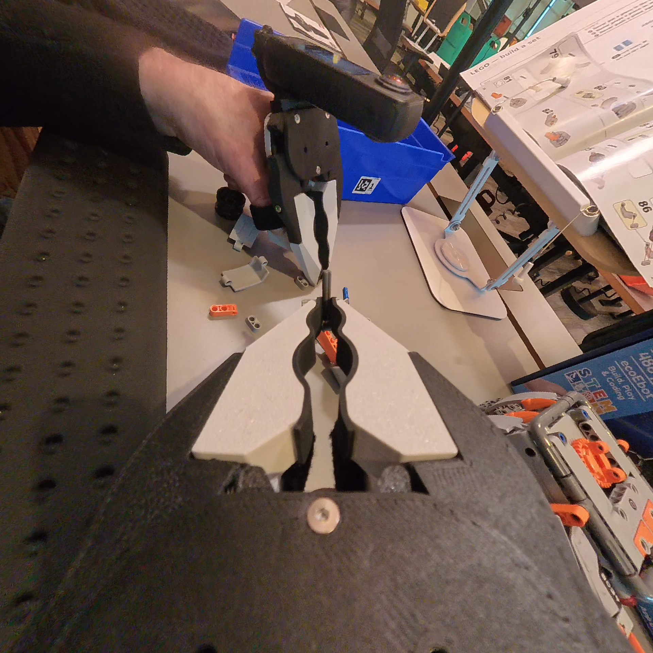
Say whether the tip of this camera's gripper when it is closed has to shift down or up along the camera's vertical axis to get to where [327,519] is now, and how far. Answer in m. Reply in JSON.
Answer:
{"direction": "down", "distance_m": 0.052}

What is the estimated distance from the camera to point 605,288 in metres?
2.55

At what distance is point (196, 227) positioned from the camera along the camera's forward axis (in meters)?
0.28

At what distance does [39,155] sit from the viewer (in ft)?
0.75

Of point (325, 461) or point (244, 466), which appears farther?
point (325, 461)

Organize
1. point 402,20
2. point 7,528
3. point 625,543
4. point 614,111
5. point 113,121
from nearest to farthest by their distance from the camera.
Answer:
point 7,528
point 625,543
point 113,121
point 614,111
point 402,20

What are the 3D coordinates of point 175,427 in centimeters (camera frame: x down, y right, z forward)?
(2.5, -3.8, 6.9)

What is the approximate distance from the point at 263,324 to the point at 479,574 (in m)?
0.24

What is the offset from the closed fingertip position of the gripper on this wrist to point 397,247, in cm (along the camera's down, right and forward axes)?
(-10.9, 11.0, 27.5)

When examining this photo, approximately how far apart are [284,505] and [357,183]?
0.43 meters

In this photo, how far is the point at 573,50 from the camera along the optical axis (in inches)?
14.37

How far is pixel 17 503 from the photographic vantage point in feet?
0.43

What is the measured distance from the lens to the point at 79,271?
195mm

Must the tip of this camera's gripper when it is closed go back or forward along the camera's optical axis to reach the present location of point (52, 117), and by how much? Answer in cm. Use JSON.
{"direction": "forward", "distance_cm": 7.8}

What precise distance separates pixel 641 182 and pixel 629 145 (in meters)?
0.05

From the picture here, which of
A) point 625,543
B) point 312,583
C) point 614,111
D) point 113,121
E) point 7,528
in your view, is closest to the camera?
point 312,583

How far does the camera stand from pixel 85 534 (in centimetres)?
13.3

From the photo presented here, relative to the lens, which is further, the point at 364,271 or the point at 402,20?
the point at 402,20

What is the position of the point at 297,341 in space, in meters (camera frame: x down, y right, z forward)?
(0.005, -0.011, 0.100)

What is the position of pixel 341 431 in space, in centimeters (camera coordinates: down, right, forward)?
(8.8, 1.3, 22.9)

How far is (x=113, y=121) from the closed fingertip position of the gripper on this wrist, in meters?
0.26

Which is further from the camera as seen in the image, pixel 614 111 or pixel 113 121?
pixel 614 111

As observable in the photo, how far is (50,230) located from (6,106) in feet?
0.40

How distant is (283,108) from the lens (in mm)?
194

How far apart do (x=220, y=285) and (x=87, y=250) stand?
97 millimetres

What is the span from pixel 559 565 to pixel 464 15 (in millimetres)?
3669

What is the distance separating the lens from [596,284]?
3122mm
